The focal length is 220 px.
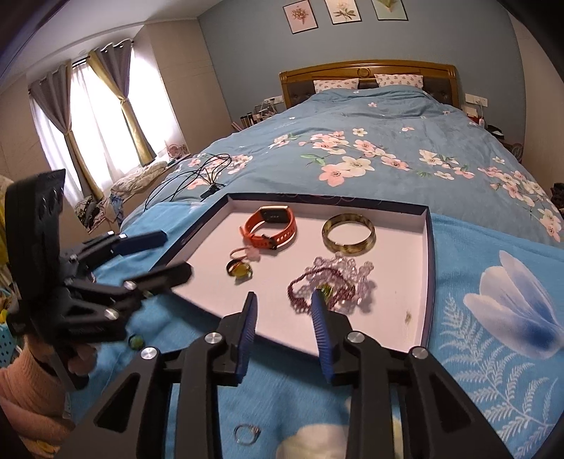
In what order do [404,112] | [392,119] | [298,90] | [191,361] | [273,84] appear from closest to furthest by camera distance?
[191,361]
[392,119]
[404,112]
[298,90]
[273,84]

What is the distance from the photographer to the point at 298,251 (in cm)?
24.7

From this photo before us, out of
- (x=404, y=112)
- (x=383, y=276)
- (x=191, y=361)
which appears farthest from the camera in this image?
(x=404, y=112)

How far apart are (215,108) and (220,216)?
2.754 metres

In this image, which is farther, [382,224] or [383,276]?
[382,224]

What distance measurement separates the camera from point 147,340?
196 mm

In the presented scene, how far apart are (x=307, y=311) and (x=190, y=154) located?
2.578 m

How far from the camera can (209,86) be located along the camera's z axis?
6.987 feet

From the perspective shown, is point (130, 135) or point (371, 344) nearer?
point (371, 344)

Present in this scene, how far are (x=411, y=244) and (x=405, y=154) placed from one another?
55.0cm

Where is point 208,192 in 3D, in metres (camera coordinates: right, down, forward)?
(-0.250, -0.177, 0.687)

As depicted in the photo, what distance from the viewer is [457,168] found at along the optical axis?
477mm

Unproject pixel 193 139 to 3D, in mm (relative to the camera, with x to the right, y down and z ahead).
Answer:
(-1071, -1256, 2211)

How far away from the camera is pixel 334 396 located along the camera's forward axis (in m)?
0.126

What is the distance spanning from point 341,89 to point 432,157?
4.696 ft

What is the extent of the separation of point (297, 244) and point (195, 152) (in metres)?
2.543

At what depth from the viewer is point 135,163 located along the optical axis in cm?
198.4

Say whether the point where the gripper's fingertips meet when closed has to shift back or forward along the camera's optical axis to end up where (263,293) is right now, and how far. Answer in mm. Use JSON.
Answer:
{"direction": "forward", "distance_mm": 85}

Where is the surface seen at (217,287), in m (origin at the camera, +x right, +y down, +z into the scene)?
(-0.074, 0.049, 0.236)

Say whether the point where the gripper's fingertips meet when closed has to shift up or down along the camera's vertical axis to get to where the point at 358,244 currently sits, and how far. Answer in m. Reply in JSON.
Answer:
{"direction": "up", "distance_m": 0.036}

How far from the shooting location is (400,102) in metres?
1.157

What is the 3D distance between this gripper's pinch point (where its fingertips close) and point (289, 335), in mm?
61

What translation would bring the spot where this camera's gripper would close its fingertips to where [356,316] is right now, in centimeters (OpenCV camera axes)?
(6.2, 2.5, 4.2)

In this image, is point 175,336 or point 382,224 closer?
point 175,336

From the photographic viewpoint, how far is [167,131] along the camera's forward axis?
210.4 cm

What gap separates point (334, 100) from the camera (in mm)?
1456

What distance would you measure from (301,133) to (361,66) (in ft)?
4.904
